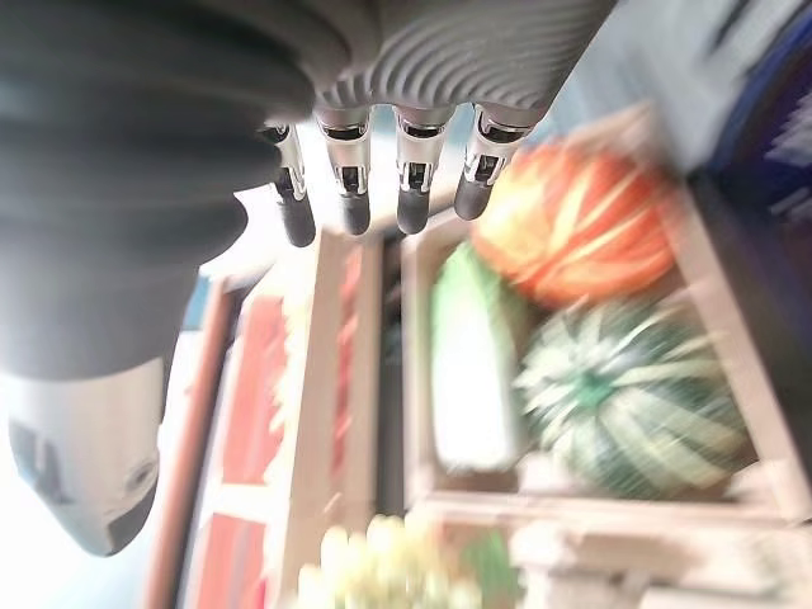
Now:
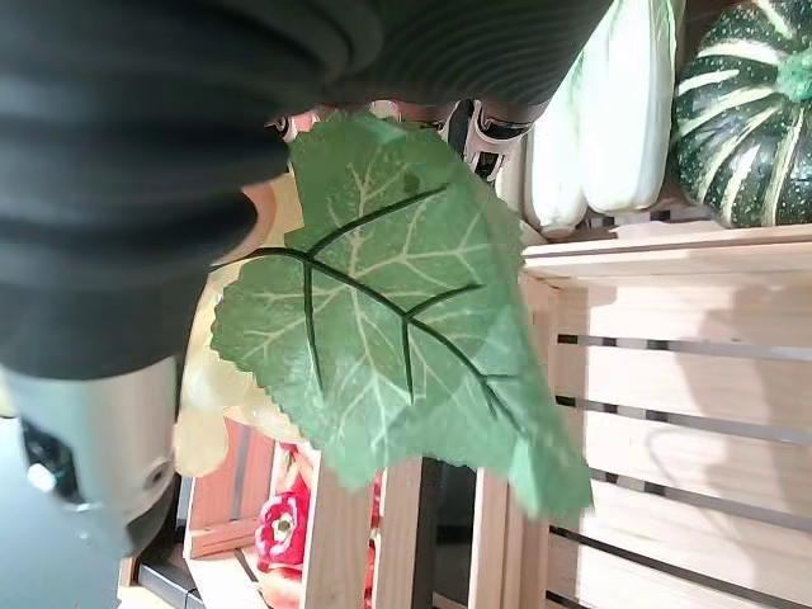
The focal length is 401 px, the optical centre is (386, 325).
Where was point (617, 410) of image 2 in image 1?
out of view
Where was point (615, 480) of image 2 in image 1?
out of view
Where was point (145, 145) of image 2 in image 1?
on the gripper
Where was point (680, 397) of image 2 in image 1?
out of view
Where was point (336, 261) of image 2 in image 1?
out of view
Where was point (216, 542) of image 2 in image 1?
out of view
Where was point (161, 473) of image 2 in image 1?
on the gripper
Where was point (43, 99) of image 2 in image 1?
on the gripper
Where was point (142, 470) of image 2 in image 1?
on the gripper
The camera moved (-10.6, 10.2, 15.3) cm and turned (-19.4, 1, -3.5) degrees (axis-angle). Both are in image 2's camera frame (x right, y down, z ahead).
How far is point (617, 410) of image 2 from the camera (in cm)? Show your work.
In image 1: out of view, so can't triangulate
Estimated depth ≈ 44.2 cm
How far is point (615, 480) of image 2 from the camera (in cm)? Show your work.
In image 1: out of view, so can't triangulate
Estimated depth ≈ 43.6 cm
